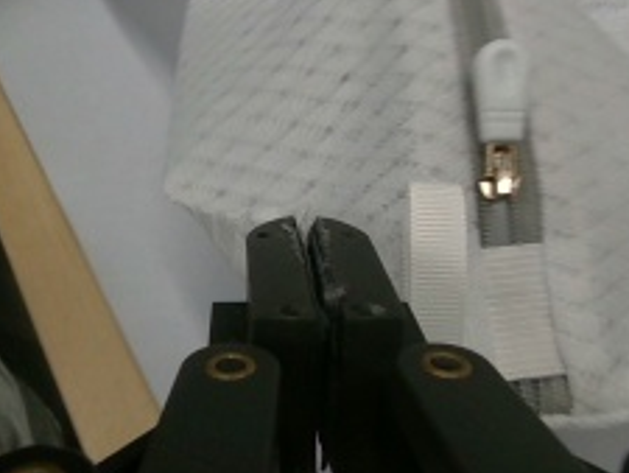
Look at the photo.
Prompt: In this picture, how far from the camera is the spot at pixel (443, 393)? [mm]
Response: 67 mm

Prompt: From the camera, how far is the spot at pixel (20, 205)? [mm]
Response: 227 mm

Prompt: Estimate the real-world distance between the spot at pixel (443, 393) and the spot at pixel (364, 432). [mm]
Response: 16 mm

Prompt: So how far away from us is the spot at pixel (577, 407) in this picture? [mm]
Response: 118 mm

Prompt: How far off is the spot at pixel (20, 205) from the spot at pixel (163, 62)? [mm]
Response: 80 mm

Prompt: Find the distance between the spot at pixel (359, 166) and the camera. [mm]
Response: 137 mm

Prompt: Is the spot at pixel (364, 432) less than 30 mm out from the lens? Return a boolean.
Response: False

